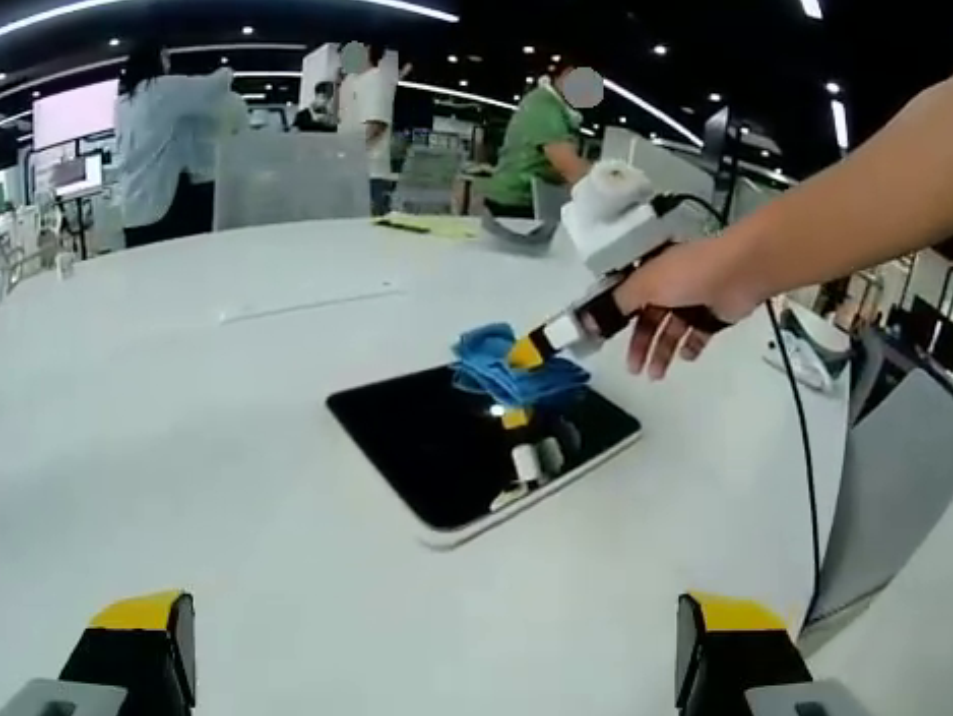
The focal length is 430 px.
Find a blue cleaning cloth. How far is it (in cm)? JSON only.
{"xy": [482, 371], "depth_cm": 37.6}
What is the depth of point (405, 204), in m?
2.610
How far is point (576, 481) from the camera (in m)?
0.289
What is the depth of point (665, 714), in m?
0.145
